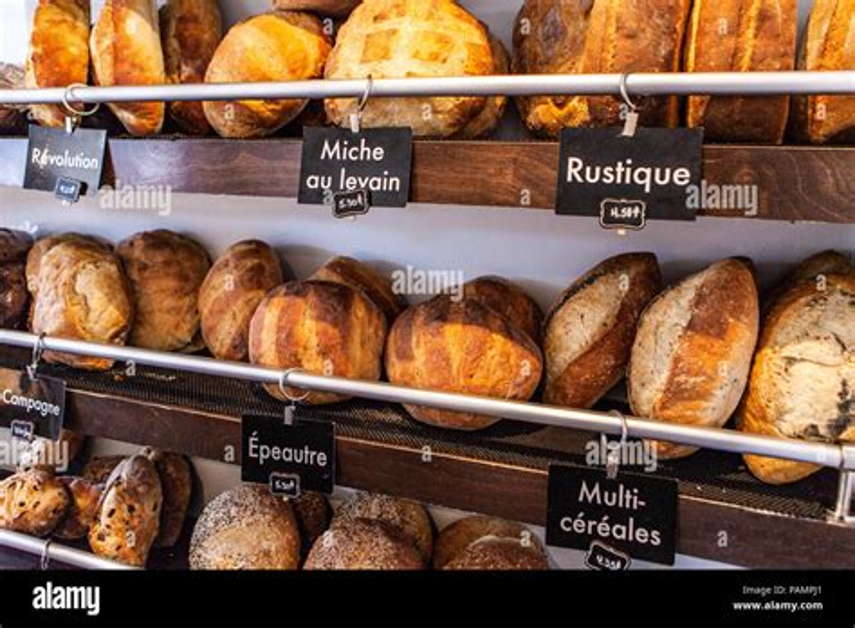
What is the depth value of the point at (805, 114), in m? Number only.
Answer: 1.29
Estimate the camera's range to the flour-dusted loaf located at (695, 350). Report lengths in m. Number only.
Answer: 1.33
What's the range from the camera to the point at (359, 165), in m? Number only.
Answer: 1.40
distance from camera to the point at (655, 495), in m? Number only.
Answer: 1.32
